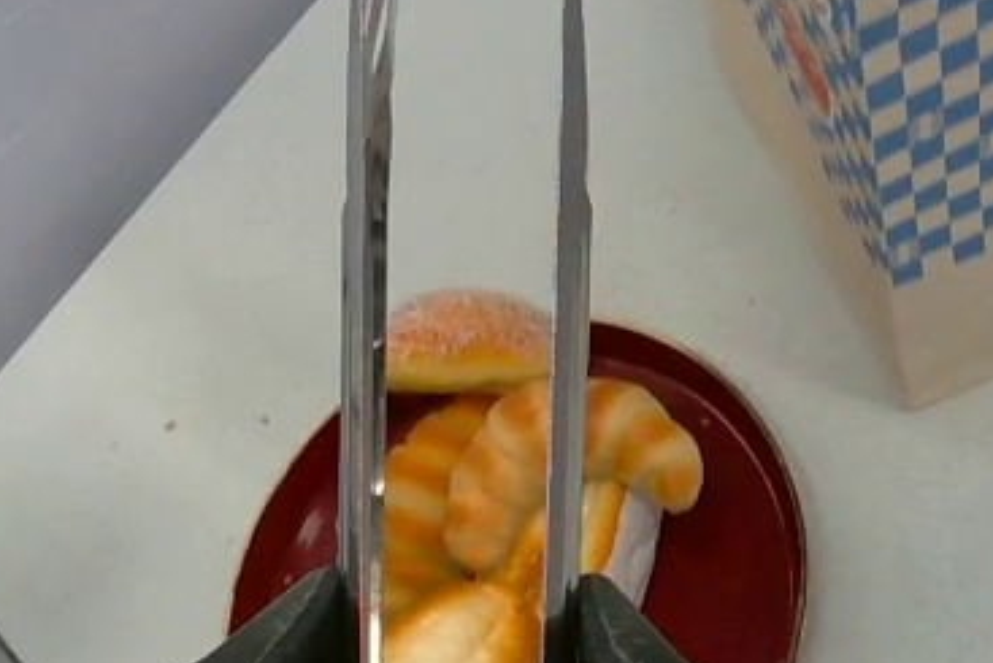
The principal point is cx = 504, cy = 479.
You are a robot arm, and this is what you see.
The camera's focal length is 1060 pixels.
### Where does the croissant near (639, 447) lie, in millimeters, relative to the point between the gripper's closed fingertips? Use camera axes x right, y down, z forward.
[64, -30, 305]

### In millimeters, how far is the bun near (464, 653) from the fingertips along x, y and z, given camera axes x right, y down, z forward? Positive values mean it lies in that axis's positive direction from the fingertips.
[-10, 53, 273]

